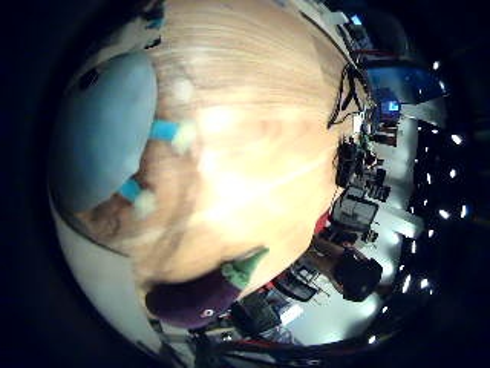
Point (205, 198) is 0.0 cm above the tabletop.
